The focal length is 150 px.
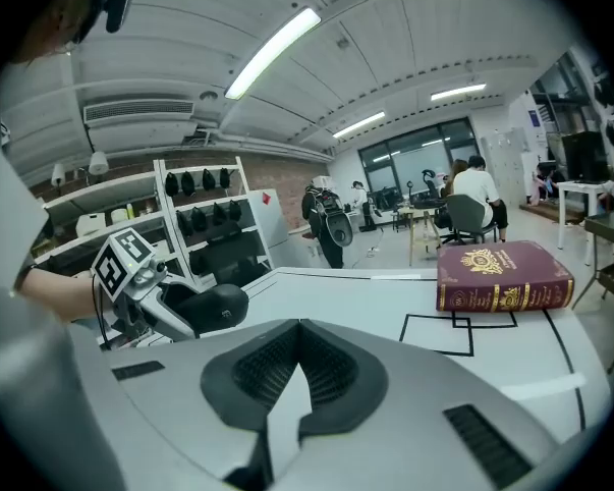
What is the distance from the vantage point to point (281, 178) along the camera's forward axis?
3.327 metres

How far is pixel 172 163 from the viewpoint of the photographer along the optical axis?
5.437 ft

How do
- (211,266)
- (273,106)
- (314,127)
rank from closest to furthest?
1. (211,266)
2. (273,106)
3. (314,127)

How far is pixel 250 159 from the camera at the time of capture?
274.6cm

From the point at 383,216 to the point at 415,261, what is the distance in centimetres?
273.4

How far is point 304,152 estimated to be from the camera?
357.4cm

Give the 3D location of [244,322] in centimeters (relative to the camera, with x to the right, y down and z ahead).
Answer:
(-14.3, 17.8, 31.8)

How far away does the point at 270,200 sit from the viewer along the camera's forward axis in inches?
86.93

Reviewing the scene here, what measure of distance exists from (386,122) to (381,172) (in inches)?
57.24

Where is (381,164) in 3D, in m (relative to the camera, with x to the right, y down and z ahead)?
(2.233, -2.413, 4.016)

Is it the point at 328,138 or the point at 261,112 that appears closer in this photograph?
the point at 261,112

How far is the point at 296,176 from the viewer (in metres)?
3.740

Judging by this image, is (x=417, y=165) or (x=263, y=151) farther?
(x=417, y=165)

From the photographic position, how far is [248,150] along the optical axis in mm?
2534

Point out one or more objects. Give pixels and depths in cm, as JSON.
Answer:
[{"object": "case", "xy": [213, 306], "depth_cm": 16.3}]

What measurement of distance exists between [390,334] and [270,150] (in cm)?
352.8

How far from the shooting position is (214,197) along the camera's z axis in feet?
6.884

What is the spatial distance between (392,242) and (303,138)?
3067mm
